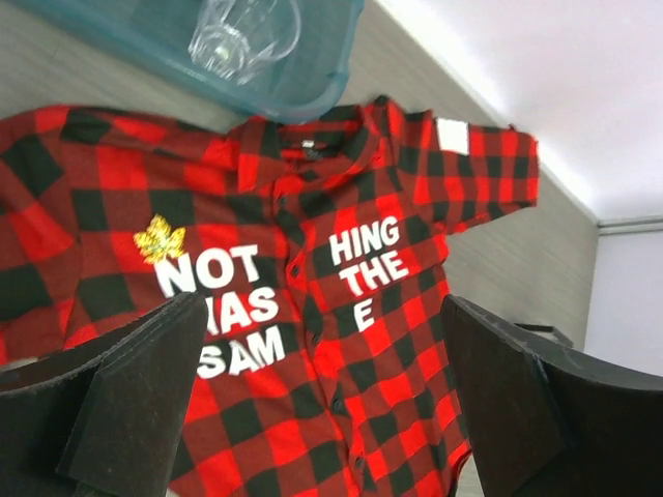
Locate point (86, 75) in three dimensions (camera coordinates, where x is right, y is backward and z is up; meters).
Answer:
(-0.210, -0.343, 0.150)

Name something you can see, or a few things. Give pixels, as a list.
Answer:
- clear glass [236, 36]

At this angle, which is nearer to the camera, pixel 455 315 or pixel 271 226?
pixel 455 315

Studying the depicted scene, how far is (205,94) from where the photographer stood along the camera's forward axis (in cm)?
40.0

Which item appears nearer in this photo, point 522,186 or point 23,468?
point 23,468

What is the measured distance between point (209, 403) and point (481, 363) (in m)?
0.330

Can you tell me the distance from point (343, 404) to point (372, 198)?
25.0cm

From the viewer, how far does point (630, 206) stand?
33.55 inches

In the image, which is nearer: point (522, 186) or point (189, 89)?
point (189, 89)

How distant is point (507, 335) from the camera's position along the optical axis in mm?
98

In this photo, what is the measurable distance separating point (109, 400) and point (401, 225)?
483mm

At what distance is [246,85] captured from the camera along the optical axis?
401mm

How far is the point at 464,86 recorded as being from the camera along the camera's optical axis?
0.652 m

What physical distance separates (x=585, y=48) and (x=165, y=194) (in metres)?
0.583

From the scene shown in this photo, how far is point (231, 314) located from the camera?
398 mm

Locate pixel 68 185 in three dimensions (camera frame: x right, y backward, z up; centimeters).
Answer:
(-21.2, -32.4, 5.2)

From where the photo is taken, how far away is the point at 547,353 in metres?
0.086

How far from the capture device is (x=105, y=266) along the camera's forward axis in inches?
13.27
